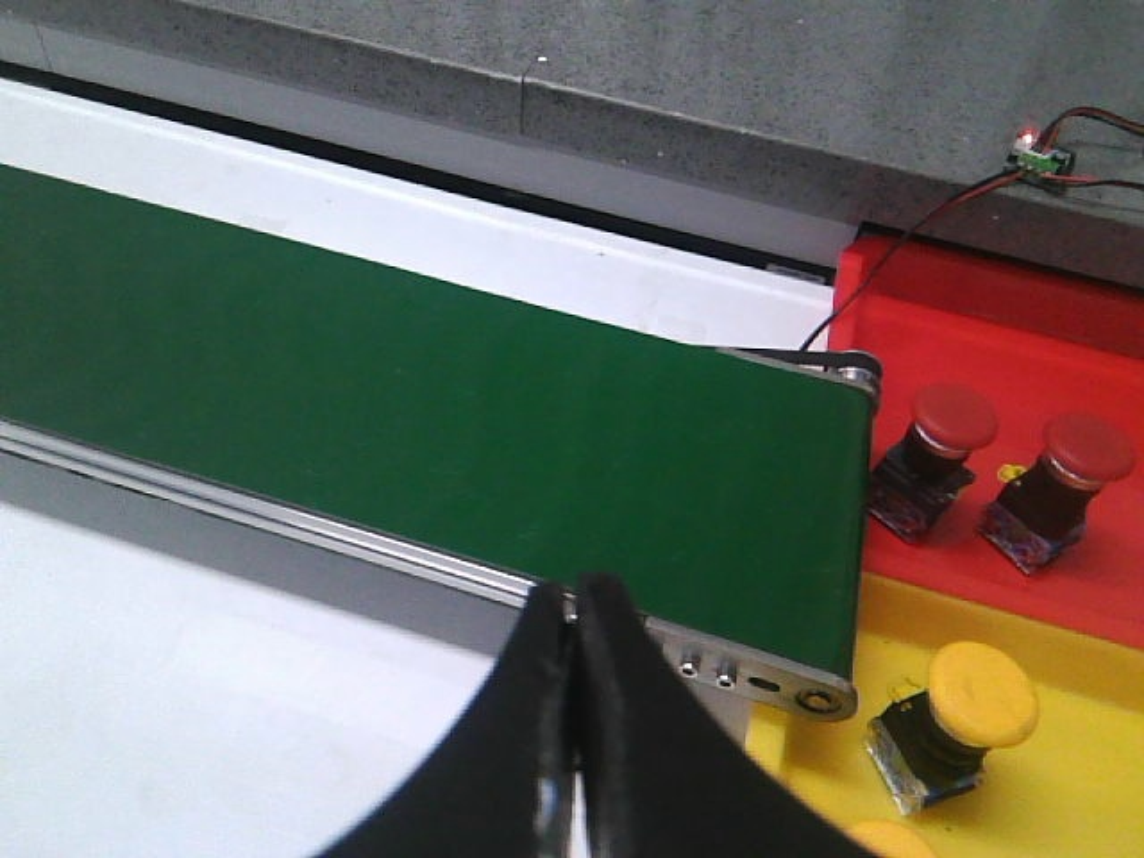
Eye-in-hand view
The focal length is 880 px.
Confirm or deny: the yellow button seen at (984, 696) is wider than 0.05 meters.
Answer: no
Can you tell me which is farther away, the red tray seen at (1050, 344) or the yellow tray seen at (1062, 794)? Reply in plain English.
Answer: the red tray
Report the depth value at the yellow button seen at (984, 696). Measure in meters. A rough figure will do. Reply in plain English.
Answer: Around 0.31 meters.
For this image, determine the depth of the red button seen at (1085, 445). Measure in meters. A rough figure will do. Reply in plain English.
Answer: About 0.38 meters.
